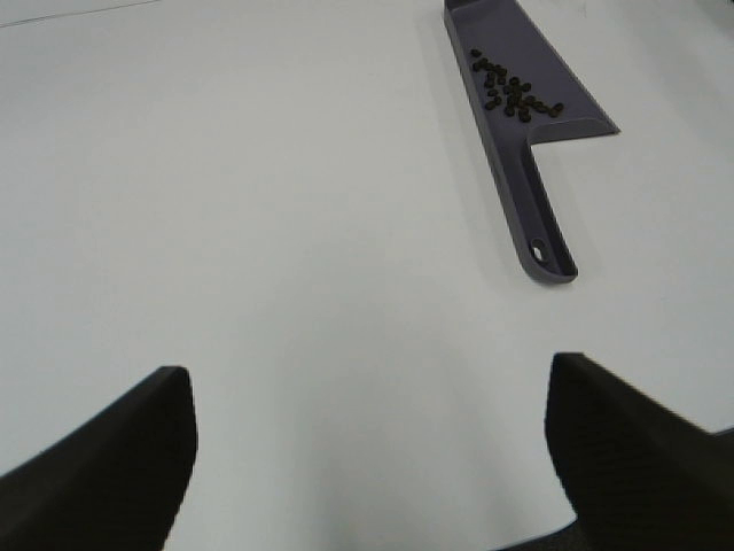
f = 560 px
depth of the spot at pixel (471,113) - 18.7 in
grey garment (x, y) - Not found
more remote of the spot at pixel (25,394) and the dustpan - The dustpan
